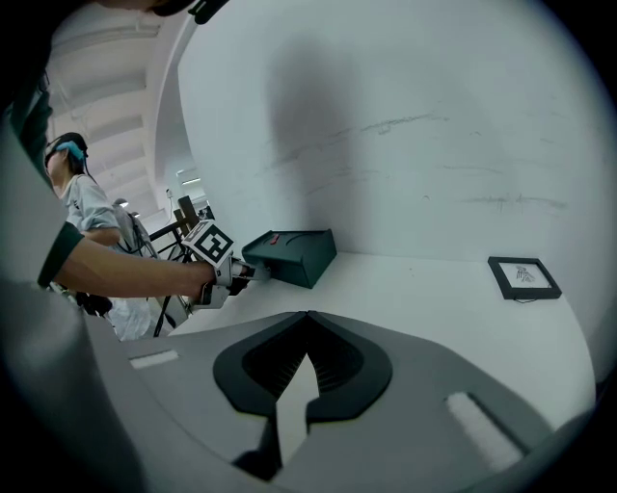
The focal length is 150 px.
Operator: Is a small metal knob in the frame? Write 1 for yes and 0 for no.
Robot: 0
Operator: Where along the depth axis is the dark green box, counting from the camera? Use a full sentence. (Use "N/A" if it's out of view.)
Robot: The distance between the lens and the dark green box is 0.326 m.
